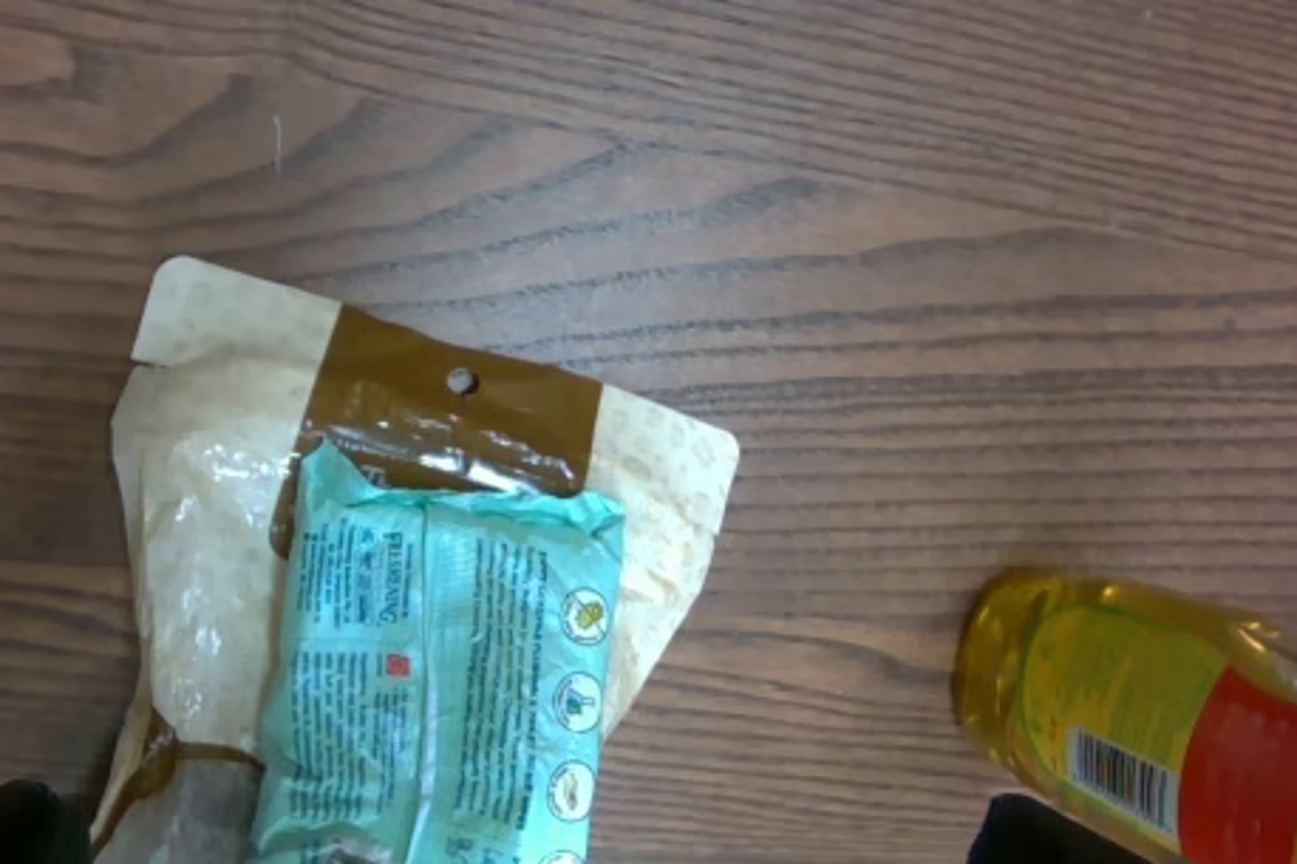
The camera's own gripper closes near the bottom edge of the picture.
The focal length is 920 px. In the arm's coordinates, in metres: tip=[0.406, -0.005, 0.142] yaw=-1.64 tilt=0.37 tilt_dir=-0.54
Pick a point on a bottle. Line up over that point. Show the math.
Bottle: pixel (1190, 754)
Where the gripper would land: (423, 608)
Offset right in the image: about 0.167 m
Offset up in the image: about -0.032 m
Image right, in the arm's axes = (cos(yaw), sin(yaw)) = (cos(-1.64), sin(-1.64)) = (-0.069, -0.998)
Image up, in the arm's axes = (-sin(yaw), cos(yaw)) = (0.998, -0.069)
Move = offset right * image right + offset up * image up = 0.167 * (-0.069, -0.998) + (-0.032) * (0.998, -0.069) = (-0.043, -0.164) m
New position = tip + move = (0.406, -0.005) + (-0.043, -0.164) = (0.363, -0.169) m
Distance to move = sqrt((-0.043)^2 + (-0.164)^2) = 0.170 m
Lined up before moving (within 0.02 m)? 0.170 >= 0.02, so no
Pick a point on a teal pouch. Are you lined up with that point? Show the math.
Teal pouch: pixel (443, 735)
Where the gripper would land: (423, 608)
Offset right in the image: about 0.004 m
Offset up in the image: about -0.028 m
Image right, in the arm's axes = (cos(yaw), sin(yaw)) = (cos(-1.64), sin(-1.64)) = (-0.069, -0.998)
Image up, in the arm's axes = (-sin(yaw), cos(yaw)) = (0.998, -0.069)
Move = offset right * image right + offset up * image up = 0.004 * (-0.069, -0.998) + (-0.028) * (0.998, -0.069) = (-0.028, -0.002) m
New position = tip + move = (0.406, -0.005) + (-0.028, -0.002) = (0.378, -0.007) m
Distance to move = sqrt((-0.028)^2 + (-0.002)^2) = 0.028 m
Lined up (within 0.02 m)? 0.028 >= 0.02, so no
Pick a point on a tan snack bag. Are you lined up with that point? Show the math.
Tan snack bag: pixel (219, 536)
Where the gripper would land: (423, 608)
Offset right in the image: about -0.045 m
Offset up in the image: about 0.013 m
Image right, in the arm's axes = (cos(yaw), sin(yaw)) = (cos(-1.64), sin(-1.64)) = (-0.069, -0.998)
Image up, in the arm's axes = (-sin(yaw), cos(yaw)) = (0.998, -0.069)
Move = offset right * image right + offset up * image up = -0.045 * (-0.069, -0.998) + 0.013 * (0.998, -0.069) = (0.016, 0.044) m
New position = tip + move = (0.406, -0.005) + (0.016, 0.044) = (0.422, 0.039) m
Distance to move = sqrt(0.016^2 + 0.044^2) = 0.047 m
Lined up (within 0.02 m)? 0.047 >= 0.02, so no
